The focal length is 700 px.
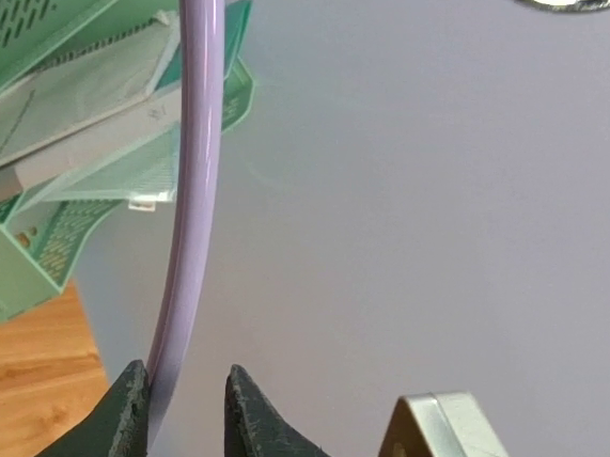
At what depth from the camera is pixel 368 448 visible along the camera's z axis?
0.708 m

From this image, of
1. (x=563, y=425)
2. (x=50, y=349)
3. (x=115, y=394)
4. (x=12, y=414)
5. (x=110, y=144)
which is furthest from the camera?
(x=50, y=349)

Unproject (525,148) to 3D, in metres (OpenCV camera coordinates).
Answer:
(0.194, -0.070, 0.678)

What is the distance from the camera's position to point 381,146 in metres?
0.721

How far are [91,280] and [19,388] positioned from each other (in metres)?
0.189

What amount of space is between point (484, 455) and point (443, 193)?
0.505 meters

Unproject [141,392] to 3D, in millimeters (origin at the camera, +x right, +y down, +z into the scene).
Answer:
(-30, 30, 121)

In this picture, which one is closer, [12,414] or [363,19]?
[12,414]

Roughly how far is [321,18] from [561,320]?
37.7cm

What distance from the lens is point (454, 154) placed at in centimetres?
69.7

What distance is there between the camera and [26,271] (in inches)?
23.62

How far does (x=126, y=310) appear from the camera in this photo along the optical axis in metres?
0.781

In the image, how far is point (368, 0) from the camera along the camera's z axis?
0.733 m

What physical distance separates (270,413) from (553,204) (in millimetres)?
599

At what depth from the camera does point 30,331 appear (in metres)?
0.682

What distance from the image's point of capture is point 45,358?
0.687 meters

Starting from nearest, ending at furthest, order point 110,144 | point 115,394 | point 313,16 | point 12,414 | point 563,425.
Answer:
point 115,394 < point 110,144 < point 12,414 < point 563,425 < point 313,16

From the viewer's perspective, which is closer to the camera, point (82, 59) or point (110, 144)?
point (110, 144)

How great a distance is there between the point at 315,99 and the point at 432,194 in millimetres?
156

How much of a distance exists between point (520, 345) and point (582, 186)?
0.151 m

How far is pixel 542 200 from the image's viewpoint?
0.671 metres

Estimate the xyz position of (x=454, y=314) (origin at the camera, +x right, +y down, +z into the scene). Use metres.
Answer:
(0.139, 0.084, 0.689)

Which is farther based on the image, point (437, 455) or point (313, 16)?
point (313, 16)
